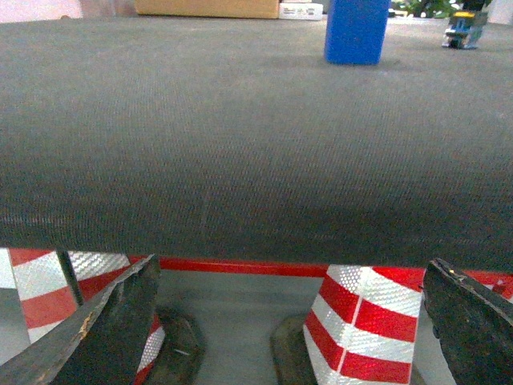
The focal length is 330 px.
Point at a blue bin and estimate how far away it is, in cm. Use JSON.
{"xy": [357, 22], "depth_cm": 27.1}
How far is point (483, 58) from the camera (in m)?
0.339
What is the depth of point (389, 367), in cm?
61.8
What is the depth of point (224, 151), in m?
0.162
